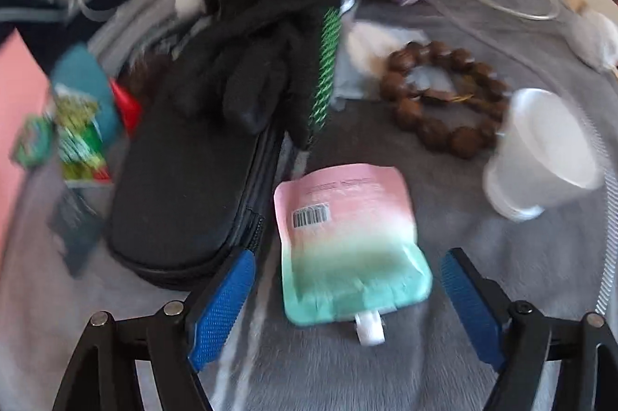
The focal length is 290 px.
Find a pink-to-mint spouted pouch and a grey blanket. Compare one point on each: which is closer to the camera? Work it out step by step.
Pink-to-mint spouted pouch: pixel (349, 235), depth ≈ 12.2 cm
Grey blanket: pixel (349, 397), depth ≈ 9.9 cm
Compare the depths: 9.9 < 12.2
Closer to the camera: grey blanket
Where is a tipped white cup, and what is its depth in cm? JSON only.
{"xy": [543, 161], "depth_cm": 10.8}
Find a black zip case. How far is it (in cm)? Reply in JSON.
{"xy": [187, 180], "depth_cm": 12.6}
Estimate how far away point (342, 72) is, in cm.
18.4
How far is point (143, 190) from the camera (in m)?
0.125
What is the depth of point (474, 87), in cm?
18.5
